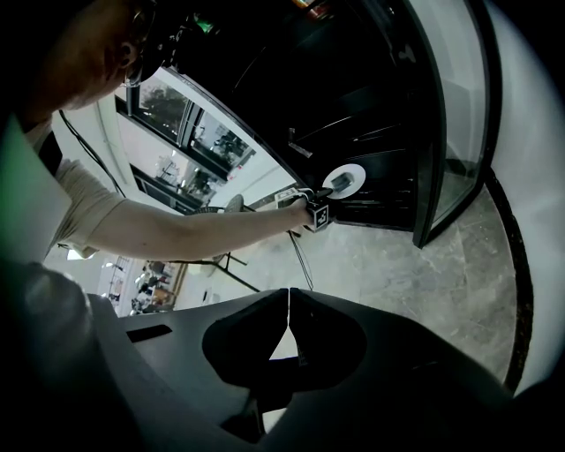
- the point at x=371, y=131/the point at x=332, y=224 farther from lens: the point at x=332, y=224
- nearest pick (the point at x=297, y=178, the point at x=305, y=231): the point at x=297, y=178
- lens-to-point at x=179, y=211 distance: 2919 mm
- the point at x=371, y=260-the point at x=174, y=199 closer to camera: the point at x=371, y=260
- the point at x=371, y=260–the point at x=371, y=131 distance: 528 mm
